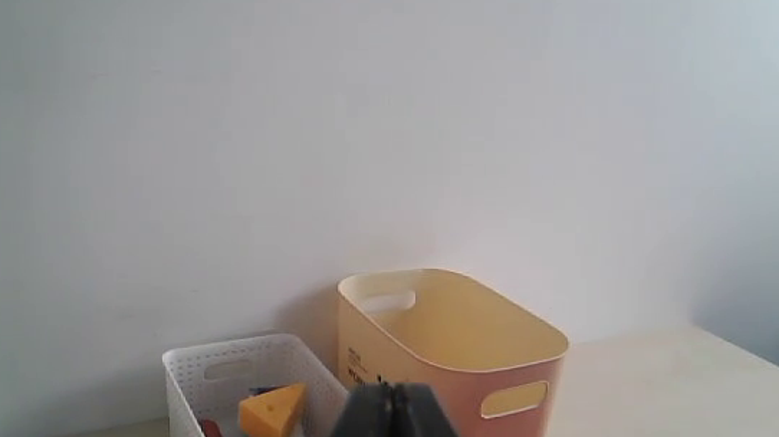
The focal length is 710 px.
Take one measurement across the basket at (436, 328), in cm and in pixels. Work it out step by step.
Real size: about 26.3 cm
Edges: (339, 283), (547, 419)
Apparent size = sqrt((547 - 339)^2 + (419 - 283)^2) = 249 px
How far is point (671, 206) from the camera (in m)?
1.041
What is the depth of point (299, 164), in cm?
73.2
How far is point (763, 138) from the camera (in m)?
1.090
